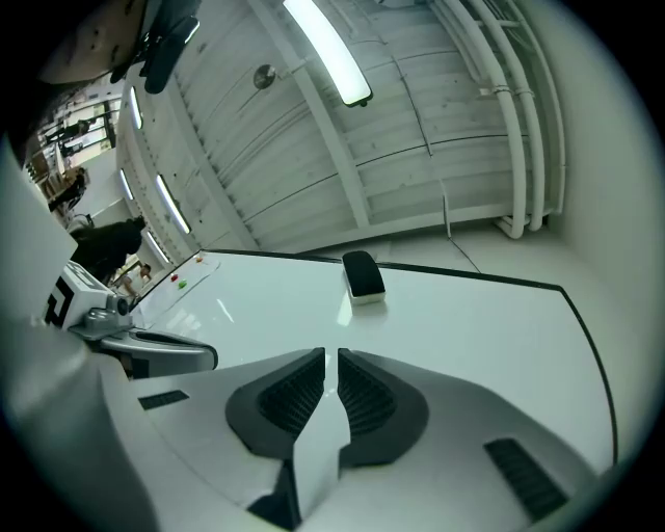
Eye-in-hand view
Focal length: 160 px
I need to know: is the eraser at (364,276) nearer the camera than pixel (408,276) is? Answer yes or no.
yes
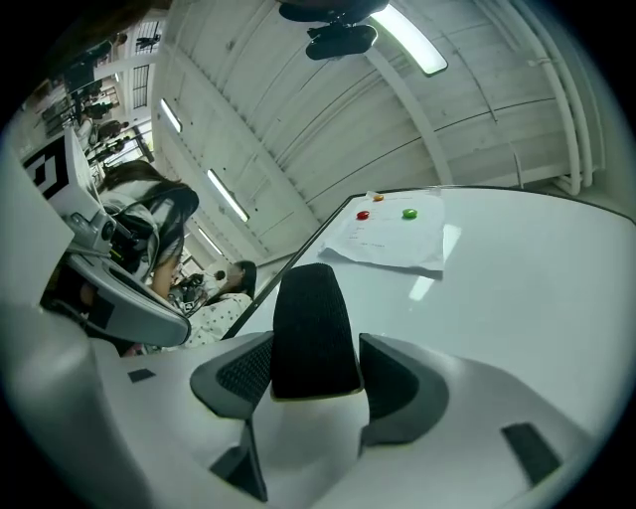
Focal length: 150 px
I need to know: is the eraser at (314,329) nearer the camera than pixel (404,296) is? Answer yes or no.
yes
